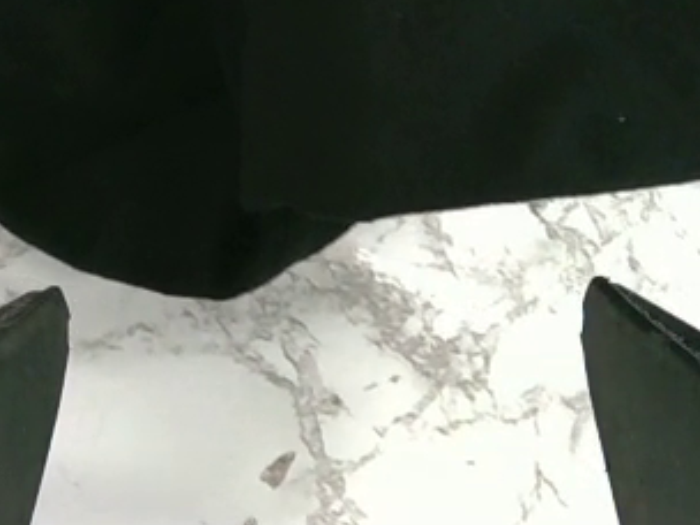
Which lies at a shorter distance from the camera: the spot at pixel (238, 254) or the spot at pixel (427, 505)?
Answer: spot at pixel (238, 254)
Is the spot at pixel (470, 316) nearer than 0.11 m to the camera or not? (yes/no)
Answer: No.
How much distance separates the camera from the spot at pixel (503, 219) in m? A rough figure will do. Digits only.
Answer: 0.21
the spot at pixel (493, 116) further than 0.095 m from cam
(yes/no)
Answer: Yes.
